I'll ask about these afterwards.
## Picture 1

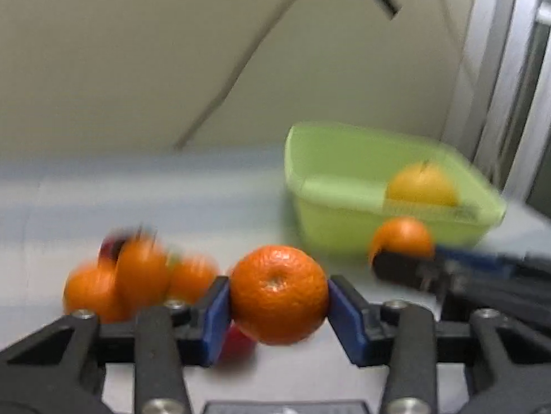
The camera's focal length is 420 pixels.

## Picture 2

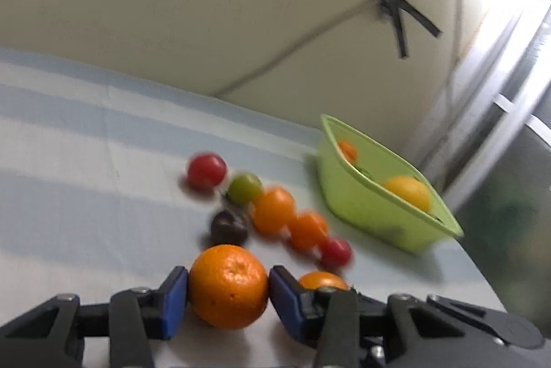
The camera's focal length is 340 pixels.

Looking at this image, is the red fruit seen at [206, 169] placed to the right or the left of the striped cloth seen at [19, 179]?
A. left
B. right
B.
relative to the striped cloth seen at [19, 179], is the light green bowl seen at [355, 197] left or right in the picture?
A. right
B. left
A.
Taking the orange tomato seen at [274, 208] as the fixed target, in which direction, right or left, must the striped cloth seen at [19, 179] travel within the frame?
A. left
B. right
B.
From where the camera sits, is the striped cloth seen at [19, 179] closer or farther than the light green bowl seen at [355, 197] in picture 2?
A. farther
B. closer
B.
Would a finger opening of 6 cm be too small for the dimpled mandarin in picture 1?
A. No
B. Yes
A.
